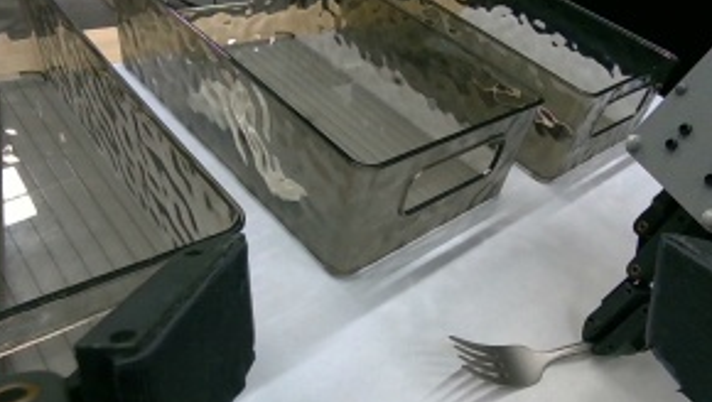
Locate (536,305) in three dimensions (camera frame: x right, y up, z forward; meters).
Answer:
(0.102, -0.059, 0.289)

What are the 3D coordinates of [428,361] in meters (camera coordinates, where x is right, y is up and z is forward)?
(0.035, -0.077, 0.250)

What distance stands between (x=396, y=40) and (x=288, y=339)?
0.806 feet

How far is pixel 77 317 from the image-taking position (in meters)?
0.170

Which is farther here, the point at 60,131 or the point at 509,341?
the point at 60,131

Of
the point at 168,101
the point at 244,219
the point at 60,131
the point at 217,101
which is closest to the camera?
the point at 244,219

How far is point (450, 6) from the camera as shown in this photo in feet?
1.889

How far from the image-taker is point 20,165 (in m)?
0.305

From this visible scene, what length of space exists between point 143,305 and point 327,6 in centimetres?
41.3

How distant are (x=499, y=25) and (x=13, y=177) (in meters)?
0.437

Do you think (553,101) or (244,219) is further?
(553,101)

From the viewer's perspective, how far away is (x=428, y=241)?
316 millimetres

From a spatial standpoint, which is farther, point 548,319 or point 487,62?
point 487,62

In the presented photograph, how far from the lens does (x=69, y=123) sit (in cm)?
33.9

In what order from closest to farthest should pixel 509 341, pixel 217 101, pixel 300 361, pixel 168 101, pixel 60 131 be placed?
pixel 300 361 < pixel 509 341 < pixel 217 101 < pixel 60 131 < pixel 168 101

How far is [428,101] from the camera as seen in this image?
0.392 m

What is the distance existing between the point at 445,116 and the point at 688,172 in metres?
0.205

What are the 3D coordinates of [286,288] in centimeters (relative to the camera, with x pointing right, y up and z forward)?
(-3.5, -4.4, 27.2)

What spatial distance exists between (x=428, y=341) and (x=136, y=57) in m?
0.279

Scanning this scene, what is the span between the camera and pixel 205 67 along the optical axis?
1.014ft

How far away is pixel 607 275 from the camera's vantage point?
0.317 metres

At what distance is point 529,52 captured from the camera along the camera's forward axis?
0.518 meters

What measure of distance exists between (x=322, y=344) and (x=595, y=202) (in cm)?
24.0
